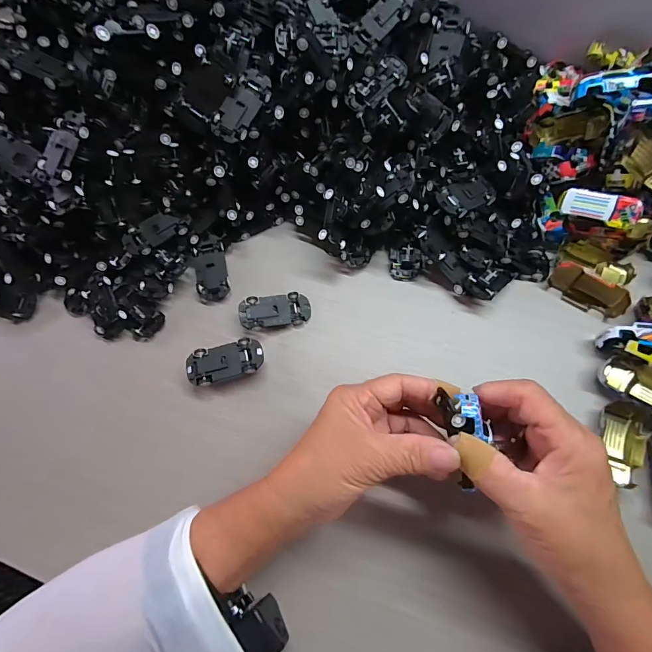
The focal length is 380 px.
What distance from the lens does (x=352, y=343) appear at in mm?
349

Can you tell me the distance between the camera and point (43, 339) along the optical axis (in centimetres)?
36.1

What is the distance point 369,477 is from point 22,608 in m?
0.229

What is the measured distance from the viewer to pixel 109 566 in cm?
24.3

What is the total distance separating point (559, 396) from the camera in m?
0.326

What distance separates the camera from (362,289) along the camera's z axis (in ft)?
1.222

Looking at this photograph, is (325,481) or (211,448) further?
(211,448)

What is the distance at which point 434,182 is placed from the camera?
35.9 centimetres

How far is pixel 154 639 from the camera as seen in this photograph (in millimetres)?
224

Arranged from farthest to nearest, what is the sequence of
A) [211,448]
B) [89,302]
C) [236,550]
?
[89,302]
[211,448]
[236,550]

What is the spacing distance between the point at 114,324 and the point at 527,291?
0.386 m

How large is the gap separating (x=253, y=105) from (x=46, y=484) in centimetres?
37.1

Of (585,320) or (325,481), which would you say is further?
(585,320)

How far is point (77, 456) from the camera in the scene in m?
0.337

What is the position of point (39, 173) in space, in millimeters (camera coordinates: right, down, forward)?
(-243, -129, 322)

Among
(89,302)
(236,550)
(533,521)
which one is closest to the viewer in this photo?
(533,521)

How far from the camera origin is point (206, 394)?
336 millimetres

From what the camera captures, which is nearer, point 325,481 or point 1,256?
point 325,481

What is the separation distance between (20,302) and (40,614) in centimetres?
26.6

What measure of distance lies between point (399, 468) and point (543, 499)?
0.076 m

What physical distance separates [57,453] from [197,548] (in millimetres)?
190

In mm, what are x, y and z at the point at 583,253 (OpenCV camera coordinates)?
(247, -69, 371)

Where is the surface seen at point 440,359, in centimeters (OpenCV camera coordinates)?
(10.1, 2.9, 34.3)
